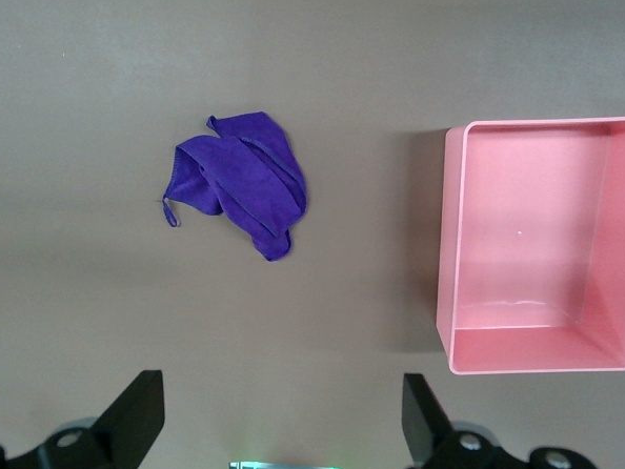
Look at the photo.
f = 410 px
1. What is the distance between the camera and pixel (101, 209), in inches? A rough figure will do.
About 23 inches from the camera.
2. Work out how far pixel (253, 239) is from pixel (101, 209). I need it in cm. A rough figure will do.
Just about 23 centimeters.
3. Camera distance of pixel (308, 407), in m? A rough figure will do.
Depth: 0.67 meters.
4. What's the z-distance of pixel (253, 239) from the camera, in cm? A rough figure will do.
58 centimeters, roughly.
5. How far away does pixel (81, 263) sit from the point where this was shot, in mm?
About 611 millimeters from the camera.
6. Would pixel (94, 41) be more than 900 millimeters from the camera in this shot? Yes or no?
No
